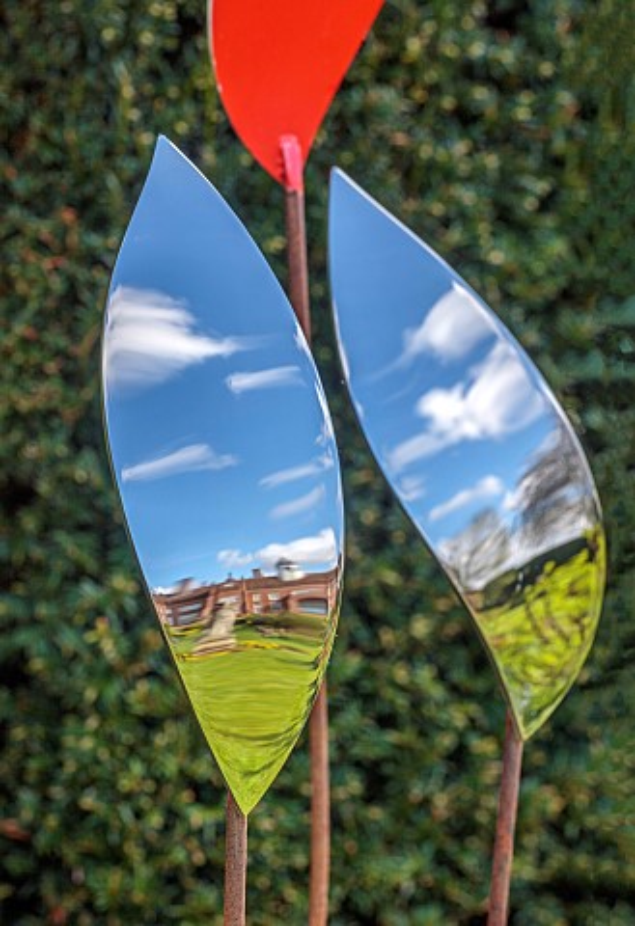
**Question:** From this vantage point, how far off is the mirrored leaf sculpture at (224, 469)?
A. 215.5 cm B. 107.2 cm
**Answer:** B

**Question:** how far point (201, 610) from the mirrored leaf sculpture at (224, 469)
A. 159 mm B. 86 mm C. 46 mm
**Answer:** B

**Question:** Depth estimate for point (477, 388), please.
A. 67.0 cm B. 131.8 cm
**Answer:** B

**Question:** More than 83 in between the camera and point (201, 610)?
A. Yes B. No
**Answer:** B

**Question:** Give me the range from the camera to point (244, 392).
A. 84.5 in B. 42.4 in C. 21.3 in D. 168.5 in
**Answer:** B

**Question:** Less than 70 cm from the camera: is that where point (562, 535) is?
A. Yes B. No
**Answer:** B

